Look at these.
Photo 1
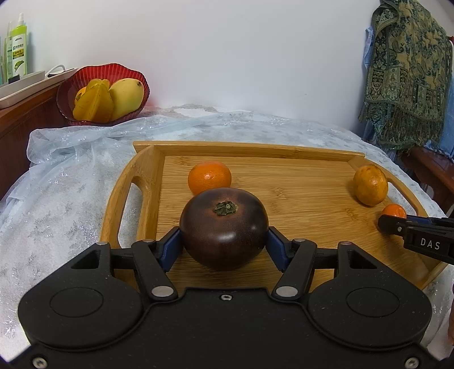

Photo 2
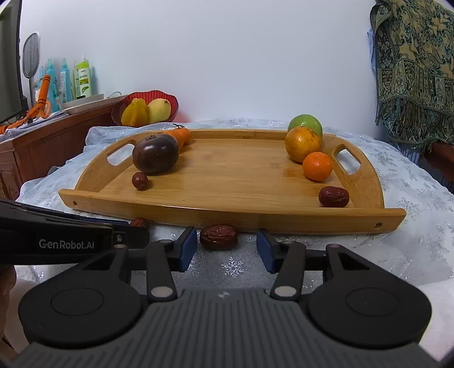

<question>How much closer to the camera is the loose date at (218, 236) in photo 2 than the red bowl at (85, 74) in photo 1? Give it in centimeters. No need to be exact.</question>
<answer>22 cm.</answer>
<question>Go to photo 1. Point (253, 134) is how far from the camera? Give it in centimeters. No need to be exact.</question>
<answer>39 cm.</answer>
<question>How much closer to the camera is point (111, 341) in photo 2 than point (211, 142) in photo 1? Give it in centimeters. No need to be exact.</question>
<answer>24 cm.</answer>
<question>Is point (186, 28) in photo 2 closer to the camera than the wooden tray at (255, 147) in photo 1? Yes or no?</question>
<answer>No.</answer>
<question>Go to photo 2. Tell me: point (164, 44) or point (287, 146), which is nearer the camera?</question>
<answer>Point (287, 146).</answer>
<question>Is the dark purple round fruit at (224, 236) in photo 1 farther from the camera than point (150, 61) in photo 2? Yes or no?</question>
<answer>No.</answer>
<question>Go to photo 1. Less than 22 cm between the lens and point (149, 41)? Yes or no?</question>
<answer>No.</answer>
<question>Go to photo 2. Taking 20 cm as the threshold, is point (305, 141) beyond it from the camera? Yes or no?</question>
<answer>Yes.</answer>
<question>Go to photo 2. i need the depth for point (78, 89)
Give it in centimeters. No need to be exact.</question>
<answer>59 cm.</answer>
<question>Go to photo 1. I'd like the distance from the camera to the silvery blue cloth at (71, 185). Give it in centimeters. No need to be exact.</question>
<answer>21 cm.</answer>
